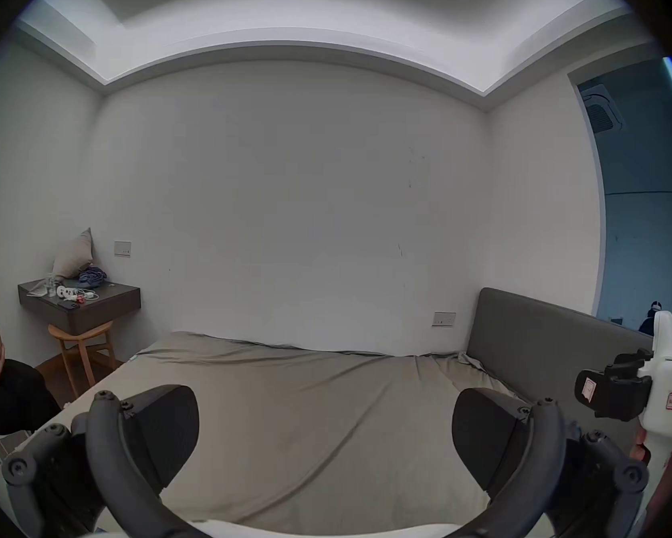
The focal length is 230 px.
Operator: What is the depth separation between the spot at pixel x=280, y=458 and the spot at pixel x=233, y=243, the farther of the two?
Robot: about 0.684 m
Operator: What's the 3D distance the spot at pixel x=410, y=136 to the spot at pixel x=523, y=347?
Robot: about 1.384 m
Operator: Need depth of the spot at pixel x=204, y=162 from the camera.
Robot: about 1.102 m
